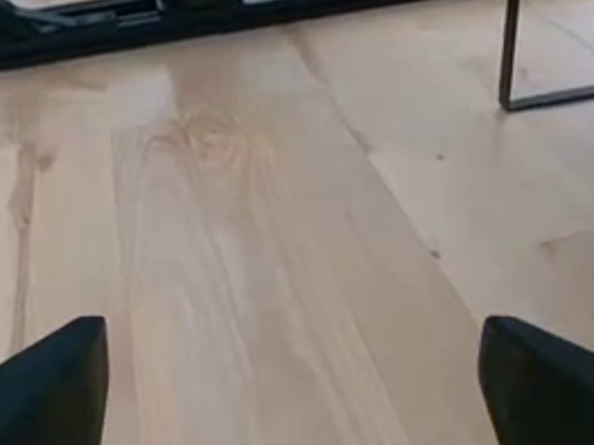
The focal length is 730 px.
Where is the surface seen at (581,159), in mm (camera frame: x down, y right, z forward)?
(-33, 148, 399)

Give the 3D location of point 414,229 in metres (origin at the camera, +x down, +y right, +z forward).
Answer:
(0.003, 0.055, 0.357)

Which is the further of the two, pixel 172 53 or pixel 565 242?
pixel 172 53

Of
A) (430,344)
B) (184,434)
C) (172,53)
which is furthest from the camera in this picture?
(172,53)

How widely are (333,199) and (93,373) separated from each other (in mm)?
294

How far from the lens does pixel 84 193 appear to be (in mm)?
397

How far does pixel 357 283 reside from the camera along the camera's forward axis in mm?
328

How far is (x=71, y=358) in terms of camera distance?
0.086 m

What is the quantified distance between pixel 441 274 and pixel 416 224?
0.037 m

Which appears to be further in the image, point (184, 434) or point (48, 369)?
point (184, 434)

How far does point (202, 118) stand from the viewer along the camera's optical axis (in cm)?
46.1

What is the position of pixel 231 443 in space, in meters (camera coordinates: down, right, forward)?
(0.080, -0.024, 0.262)

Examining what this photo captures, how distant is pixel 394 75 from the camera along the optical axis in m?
0.491

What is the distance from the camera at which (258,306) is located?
31.9 cm

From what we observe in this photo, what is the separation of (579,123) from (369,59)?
5.95 inches

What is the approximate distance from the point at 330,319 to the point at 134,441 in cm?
9.6

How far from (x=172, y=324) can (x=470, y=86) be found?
10.32 inches

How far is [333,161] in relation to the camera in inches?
16.14

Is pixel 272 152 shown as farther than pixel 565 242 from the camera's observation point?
Yes

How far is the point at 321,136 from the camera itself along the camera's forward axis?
0.434 m

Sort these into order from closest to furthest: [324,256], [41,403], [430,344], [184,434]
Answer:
[41,403] → [184,434] → [430,344] → [324,256]

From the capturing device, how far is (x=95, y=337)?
0.096 meters

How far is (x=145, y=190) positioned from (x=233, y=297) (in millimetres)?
104
